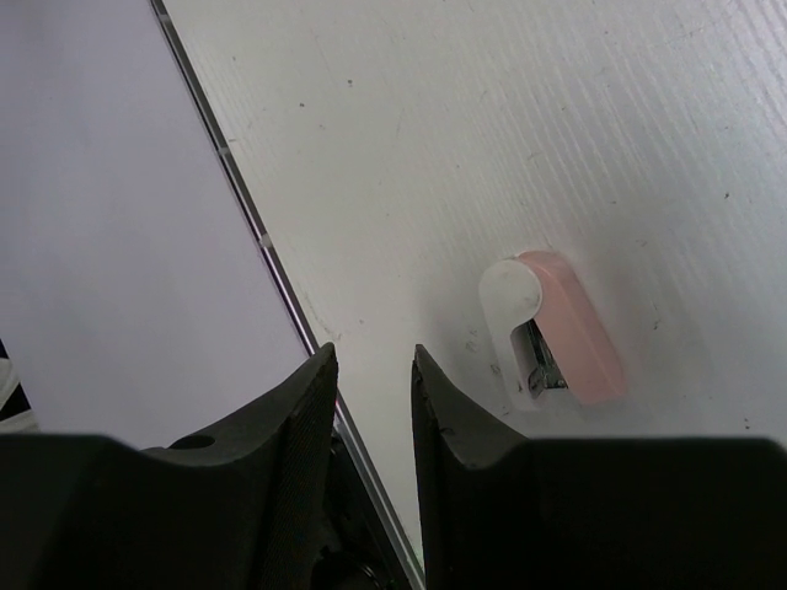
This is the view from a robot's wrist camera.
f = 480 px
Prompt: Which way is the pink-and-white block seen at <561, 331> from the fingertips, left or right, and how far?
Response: Right by 2.7 inches.

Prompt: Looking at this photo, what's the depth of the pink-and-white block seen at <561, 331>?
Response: 7.1 inches.

